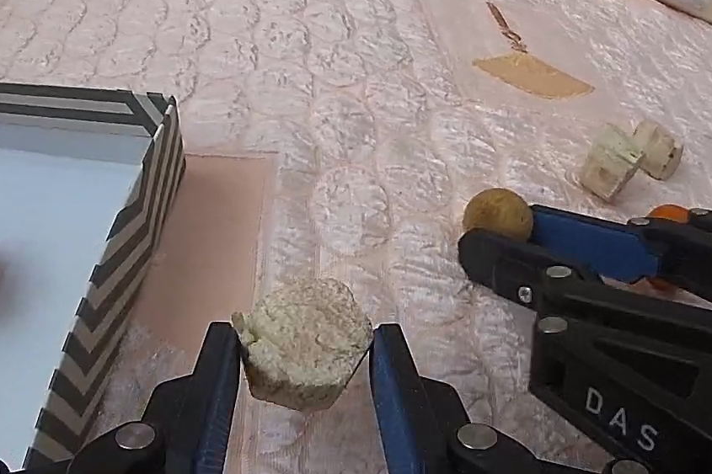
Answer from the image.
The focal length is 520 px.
Not the length, the width: how wide is the pale corn-cob chunk @ 303,352?
[a] 31 millimeters
[b] 3 millimeters
[c] 7 millimeters
[d] 14 millimeters
a
depth from camera for the striped tray @ 131,250
[a] 149 millimeters
[b] 95 millimeters
[c] 233 millimeters
a
Estimate how far from the lens the pale corn-cob chunk @ 303,352 is.
[a] 57 millimeters
[b] 113 millimeters
b
